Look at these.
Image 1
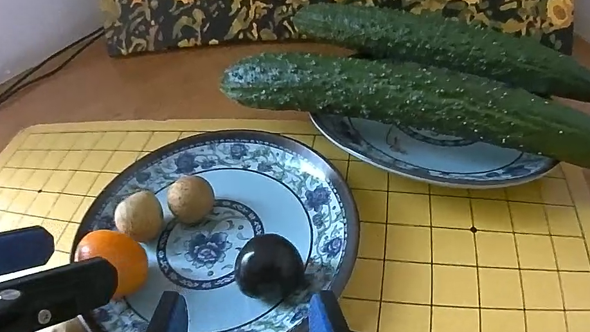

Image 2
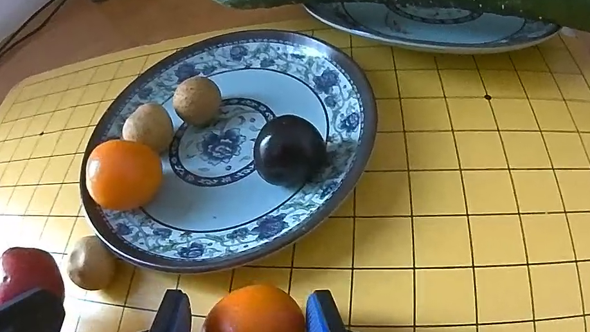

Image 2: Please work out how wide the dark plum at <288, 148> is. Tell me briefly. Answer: To fit around the dark plum at <288, 148>, the fingers should spread 3.0 centimetres.
